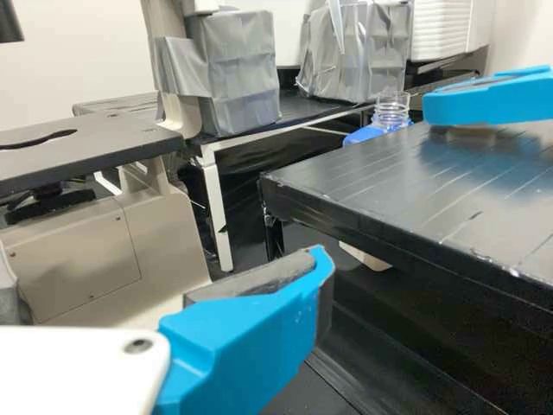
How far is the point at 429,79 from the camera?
2.035 ft

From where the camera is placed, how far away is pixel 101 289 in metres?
0.33

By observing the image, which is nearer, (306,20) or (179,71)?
(179,71)

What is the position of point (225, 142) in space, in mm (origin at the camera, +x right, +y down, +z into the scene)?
(-53, -67, 386)

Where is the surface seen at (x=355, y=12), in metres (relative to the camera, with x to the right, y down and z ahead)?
(0.090, -0.224, 0.436)

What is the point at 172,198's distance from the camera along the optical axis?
34.9cm

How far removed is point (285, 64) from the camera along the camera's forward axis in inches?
24.82

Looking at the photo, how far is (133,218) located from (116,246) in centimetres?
2.9

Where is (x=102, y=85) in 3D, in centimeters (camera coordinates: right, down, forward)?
(-36.6, -25.9, 80.1)

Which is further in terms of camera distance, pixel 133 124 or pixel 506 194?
pixel 133 124

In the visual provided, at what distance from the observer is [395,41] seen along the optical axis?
468 mm

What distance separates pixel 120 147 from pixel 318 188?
15.2 cm

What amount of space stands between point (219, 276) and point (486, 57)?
63.8 centimetres

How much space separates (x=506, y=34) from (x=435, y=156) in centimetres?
54.3

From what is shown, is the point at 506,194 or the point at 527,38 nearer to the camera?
the point at 506,194

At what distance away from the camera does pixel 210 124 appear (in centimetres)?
37.8

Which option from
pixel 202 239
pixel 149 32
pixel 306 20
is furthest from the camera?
pixel 306 20

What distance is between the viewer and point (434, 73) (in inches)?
24.94

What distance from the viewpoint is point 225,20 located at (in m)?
0.35

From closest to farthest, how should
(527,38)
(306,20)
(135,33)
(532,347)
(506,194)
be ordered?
1. (506,194)
2. (532,347)
3. (306,20)
4. (527,38)
5. (135,33)

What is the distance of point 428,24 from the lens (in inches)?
19.78

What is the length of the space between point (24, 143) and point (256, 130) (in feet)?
0.69

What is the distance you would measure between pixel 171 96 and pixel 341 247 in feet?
0.86
